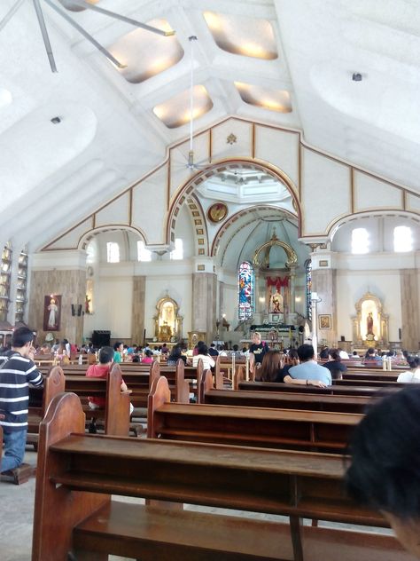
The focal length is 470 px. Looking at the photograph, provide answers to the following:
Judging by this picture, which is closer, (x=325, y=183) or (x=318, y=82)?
(x=318, y=82)

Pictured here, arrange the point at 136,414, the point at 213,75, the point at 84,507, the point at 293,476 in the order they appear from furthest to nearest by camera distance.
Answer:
the point at 213,75 > the point at 136,414 > the point at 84,507 > the point at 293,476

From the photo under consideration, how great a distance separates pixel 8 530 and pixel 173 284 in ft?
63.2

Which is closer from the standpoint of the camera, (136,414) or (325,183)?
(136,414)

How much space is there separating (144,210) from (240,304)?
10635 mm

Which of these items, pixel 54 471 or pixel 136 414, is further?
pixel 136 414

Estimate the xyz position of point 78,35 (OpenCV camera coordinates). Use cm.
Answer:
(-297, -553, 1053)

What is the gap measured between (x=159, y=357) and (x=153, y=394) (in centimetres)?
1022

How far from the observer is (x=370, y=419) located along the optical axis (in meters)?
0.89

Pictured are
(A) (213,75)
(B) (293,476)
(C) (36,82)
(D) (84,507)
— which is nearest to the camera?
(B) (293,476)

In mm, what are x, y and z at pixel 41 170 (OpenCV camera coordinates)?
(-5014, -3251, 13859)

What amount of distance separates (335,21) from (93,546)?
29.0 ft

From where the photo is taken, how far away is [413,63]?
8.16 metres

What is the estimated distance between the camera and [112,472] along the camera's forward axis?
7.43 ft

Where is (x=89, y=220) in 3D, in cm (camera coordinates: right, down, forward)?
(-456, -227, 1770)

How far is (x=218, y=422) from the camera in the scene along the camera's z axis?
345 centimetres

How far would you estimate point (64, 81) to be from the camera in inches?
446

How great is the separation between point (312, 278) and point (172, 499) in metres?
18.1

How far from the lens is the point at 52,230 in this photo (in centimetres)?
1797

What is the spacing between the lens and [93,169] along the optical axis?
610 inches

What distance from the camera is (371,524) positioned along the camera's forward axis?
6.13ft

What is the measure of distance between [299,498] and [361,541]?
32 cm

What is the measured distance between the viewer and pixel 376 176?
1471cm
